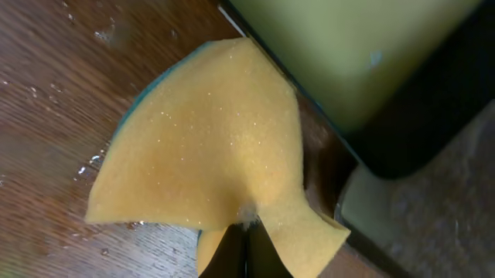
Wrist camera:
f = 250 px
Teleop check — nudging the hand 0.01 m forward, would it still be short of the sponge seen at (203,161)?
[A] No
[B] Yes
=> B
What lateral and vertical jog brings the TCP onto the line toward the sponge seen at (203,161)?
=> Left 0.019 m, up 0.012 m
